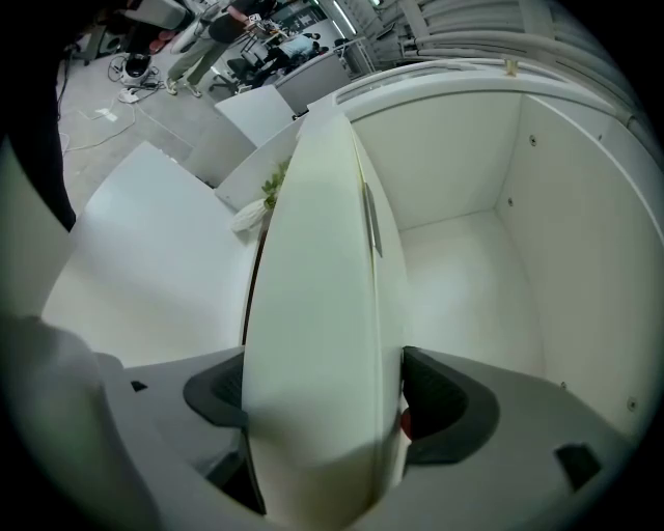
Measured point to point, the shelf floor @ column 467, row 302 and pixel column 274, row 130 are 1605 millimeters apart.
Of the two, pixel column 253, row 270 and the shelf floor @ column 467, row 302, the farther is pixel column 253, row 270.
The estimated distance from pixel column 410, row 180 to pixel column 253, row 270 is 557 millimeters.
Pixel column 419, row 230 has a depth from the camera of 309 millimeters.
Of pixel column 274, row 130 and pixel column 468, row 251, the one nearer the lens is pixel column 468, row 251.
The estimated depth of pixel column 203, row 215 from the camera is 463 millimeters.
